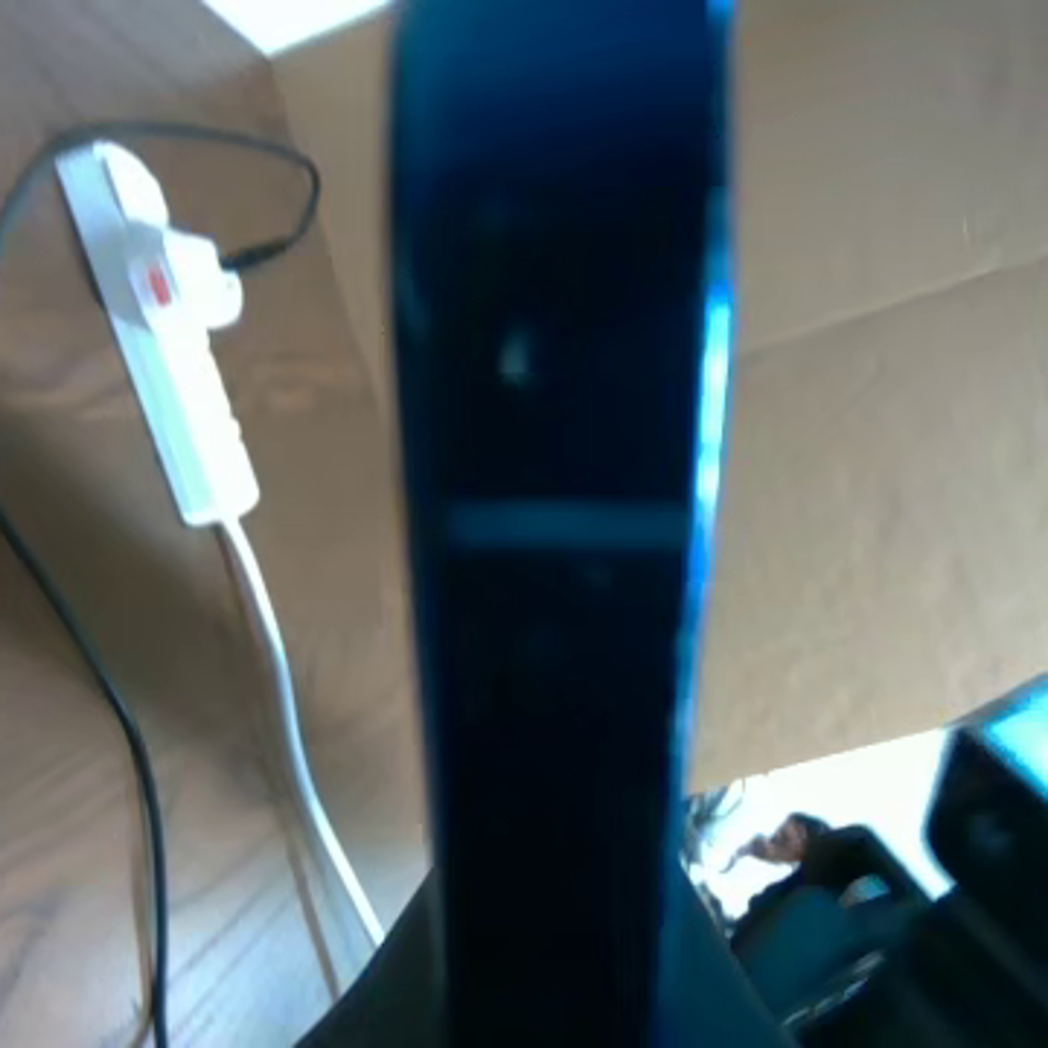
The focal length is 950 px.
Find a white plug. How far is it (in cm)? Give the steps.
Pixel: (167, 286)
Opposite edges: (118, 146), (250, 507)
Span in the image = √((250 - 118)² + (507 - 146)²) = 384 px
Real span ≈ 20.6 cm
Distance from the camera = focal length × real span / span in the image = 950 × 20.6 / 384 = 51.0 cm
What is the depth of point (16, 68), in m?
0.484
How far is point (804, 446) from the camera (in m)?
0.890
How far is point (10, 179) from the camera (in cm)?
45.4
